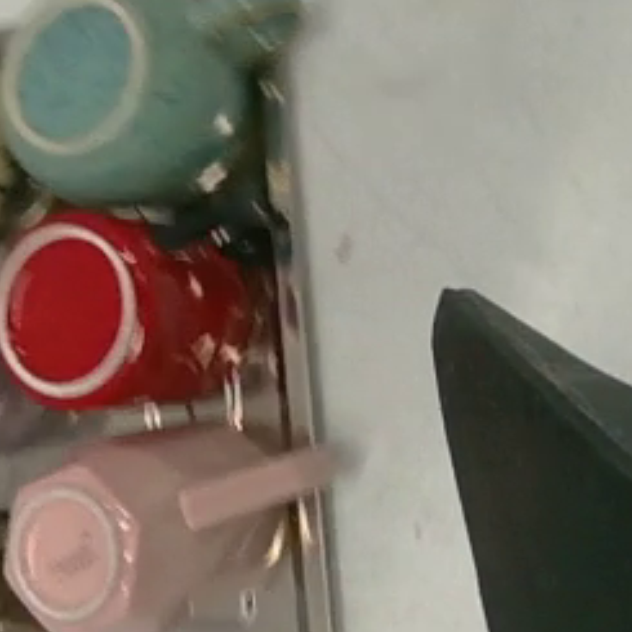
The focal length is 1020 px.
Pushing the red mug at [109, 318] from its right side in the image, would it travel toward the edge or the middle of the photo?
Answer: the edge
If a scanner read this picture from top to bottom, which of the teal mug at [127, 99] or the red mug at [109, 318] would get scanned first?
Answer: the teal mug
